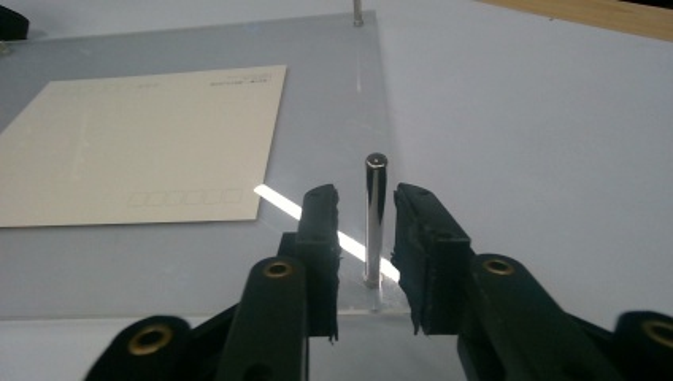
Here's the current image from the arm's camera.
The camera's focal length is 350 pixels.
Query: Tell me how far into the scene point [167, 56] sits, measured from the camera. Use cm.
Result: 27.7 cm.
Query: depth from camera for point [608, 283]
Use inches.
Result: 5.4 in.
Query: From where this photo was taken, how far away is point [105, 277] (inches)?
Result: 6.1 in.
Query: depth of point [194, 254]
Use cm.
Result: 16.0 cm.
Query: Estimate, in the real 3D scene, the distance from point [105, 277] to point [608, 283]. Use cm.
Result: 21.5 cm.
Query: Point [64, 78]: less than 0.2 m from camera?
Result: No.
